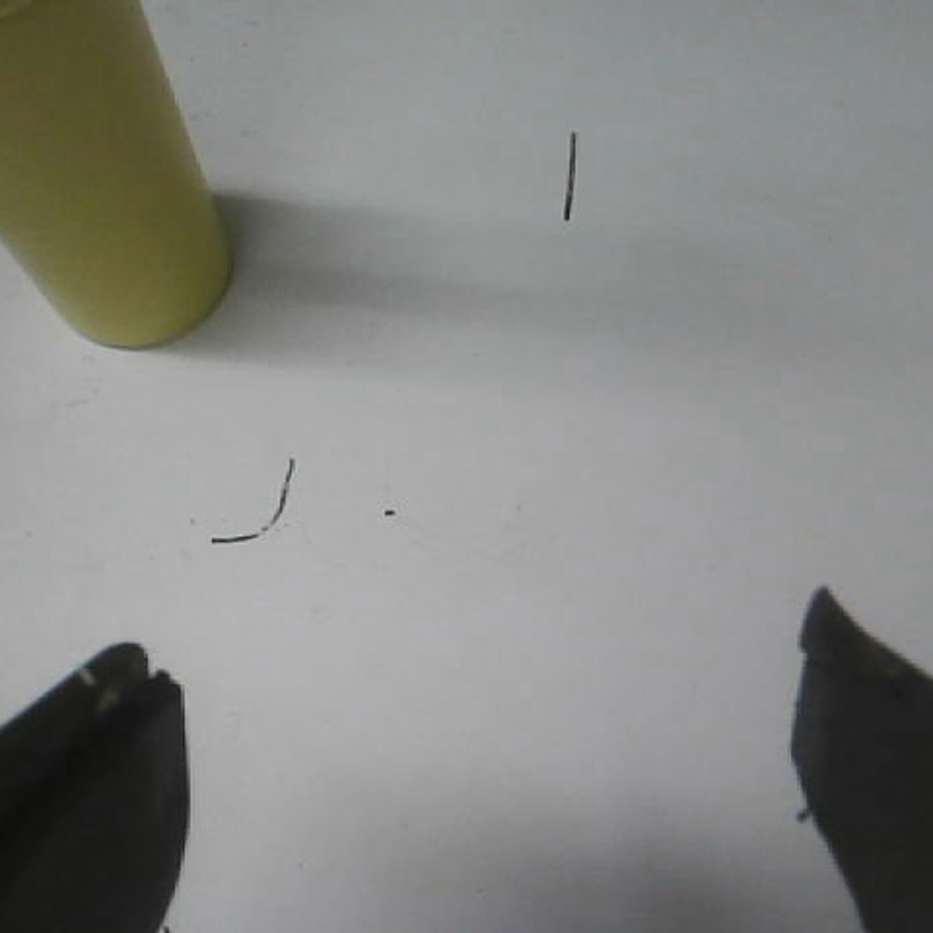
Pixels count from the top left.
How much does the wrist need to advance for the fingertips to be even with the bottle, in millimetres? 148 mm or so.
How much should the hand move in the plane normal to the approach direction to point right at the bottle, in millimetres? It needs 101 mm left and 52 mm up.
